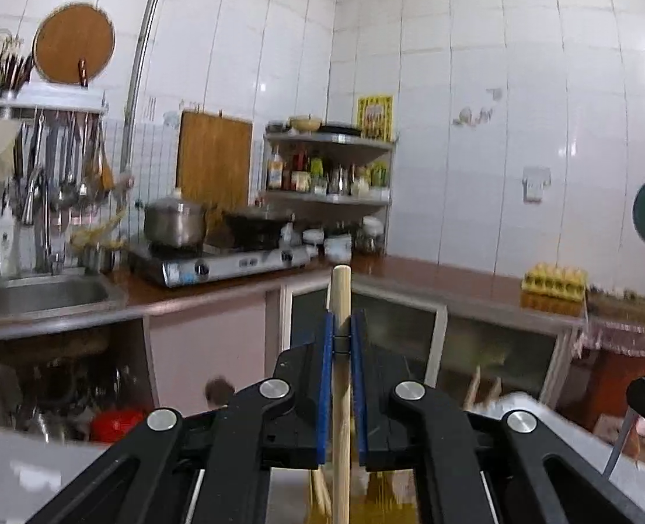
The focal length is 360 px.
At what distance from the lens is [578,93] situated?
131.4 cm

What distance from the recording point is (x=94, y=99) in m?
1.114

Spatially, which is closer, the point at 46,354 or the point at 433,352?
the point at 46,354

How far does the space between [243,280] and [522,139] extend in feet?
4.898

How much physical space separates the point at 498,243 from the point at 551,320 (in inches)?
28.25

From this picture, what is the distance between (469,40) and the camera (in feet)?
5.331

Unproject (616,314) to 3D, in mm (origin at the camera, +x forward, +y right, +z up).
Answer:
(1068, 1154, -238)

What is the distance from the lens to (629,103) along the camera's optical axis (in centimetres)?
114.8

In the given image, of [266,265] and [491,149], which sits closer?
[266,265]

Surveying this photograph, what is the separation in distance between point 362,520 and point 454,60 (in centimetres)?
210.9

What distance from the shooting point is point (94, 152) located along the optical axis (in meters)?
1.185

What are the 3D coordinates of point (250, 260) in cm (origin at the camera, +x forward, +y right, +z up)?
(136.5, -27.4, 0.4)

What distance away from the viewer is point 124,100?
126.5 cm

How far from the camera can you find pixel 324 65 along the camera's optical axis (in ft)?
7.169

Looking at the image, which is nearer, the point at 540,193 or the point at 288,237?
the point at 540,193

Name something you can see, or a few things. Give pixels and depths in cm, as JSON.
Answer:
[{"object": "steel sink", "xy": [46, 295], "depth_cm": 89.0}, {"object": "steel pot", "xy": [174, 222], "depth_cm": 120.8}, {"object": "gas stove", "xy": [224, 260], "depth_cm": 126.4}, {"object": "wooden stick handle", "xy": [341, 444], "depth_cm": 10.6}, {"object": "yellow egg tray", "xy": [555, 280], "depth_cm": 130.6}, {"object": "dark wok", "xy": [256, 221], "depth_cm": 149.0}]

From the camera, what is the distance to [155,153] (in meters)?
1.452

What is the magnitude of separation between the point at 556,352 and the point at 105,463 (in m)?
1.385
